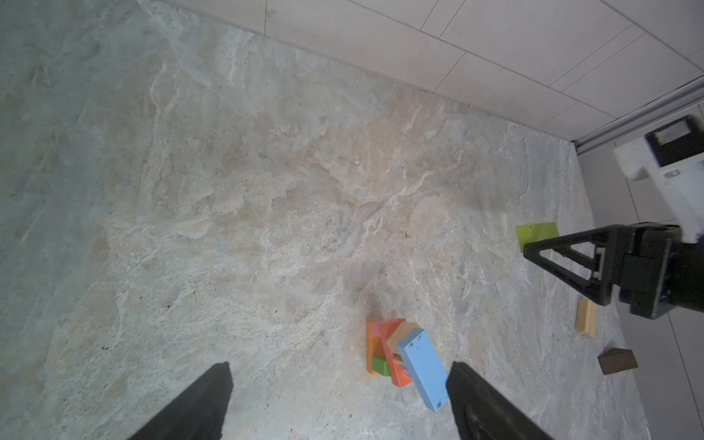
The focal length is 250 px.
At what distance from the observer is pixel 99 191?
0.863ft

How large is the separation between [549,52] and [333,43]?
1.253 feet

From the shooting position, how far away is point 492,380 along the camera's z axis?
1.233 feet

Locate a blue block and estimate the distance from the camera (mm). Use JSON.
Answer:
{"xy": [422, 367], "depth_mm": 227}

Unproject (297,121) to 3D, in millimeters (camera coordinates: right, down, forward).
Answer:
(-64, -156, 365)

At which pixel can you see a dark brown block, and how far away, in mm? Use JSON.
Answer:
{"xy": [616, 360], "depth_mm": 466}

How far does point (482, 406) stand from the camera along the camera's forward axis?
0.238 ft

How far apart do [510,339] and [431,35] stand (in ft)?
1.599

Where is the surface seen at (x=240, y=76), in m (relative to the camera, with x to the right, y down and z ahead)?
(-0.142, -0.209, 0.350)

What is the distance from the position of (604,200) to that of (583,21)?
423mm

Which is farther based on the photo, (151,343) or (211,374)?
(151,343)

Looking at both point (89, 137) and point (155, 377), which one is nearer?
point (155, 377)

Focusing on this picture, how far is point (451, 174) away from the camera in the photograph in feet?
1.473

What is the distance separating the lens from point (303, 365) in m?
0.291

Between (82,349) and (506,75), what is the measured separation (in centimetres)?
72.3

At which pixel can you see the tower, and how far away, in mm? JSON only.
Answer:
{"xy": [384, 343], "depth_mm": 277}

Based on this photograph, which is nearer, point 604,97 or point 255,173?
point 255,173

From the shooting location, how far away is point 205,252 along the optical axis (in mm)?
284

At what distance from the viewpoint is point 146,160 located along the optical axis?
0.285 meters

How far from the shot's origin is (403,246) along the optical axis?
378 mm

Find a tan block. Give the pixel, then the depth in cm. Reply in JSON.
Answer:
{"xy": [587, 318], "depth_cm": 46.1}
